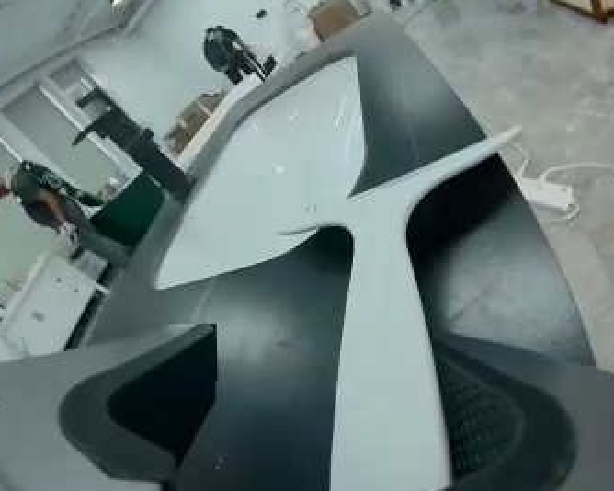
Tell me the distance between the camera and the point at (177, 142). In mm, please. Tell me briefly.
About 4170 millimeters from the camera.
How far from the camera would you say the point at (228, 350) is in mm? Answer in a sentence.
The depth is 177 millimeters.
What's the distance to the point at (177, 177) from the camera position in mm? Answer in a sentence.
Its depth is about 436 millimeters.
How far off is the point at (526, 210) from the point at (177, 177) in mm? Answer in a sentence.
They're about 469 millimeters apart.
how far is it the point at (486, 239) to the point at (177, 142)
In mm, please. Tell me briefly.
Straight line: 4927 millimeters.
